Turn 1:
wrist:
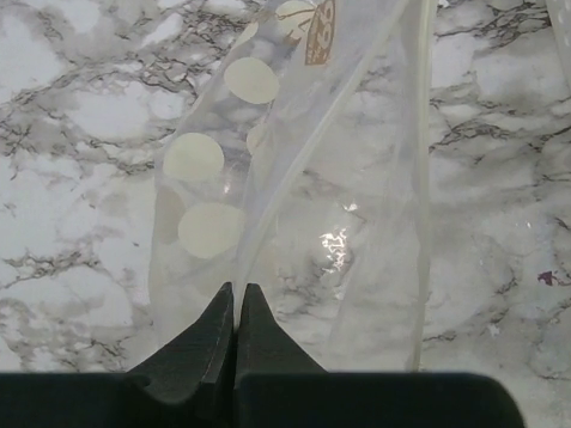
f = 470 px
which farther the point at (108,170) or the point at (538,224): point at (108,170)
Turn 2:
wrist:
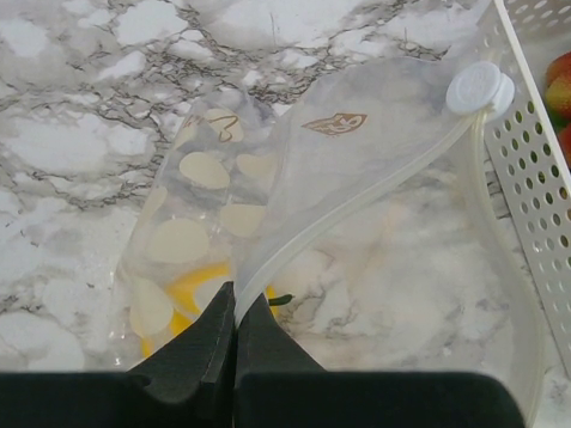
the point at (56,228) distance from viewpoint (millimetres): 348
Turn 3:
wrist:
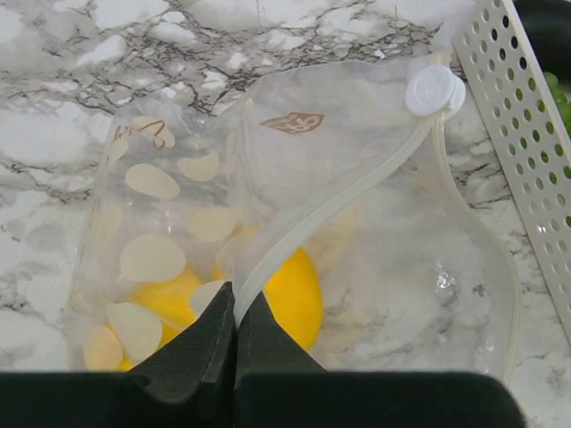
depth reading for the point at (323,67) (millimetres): 362
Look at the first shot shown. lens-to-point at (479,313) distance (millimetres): 305
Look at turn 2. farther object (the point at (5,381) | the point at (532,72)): point at (532,72)
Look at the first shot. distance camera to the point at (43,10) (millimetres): 423
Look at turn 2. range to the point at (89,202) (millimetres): 353
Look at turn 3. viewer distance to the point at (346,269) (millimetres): 346
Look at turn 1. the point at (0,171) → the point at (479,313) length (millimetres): 417
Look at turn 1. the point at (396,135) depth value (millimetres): 331
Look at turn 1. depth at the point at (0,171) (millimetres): 419
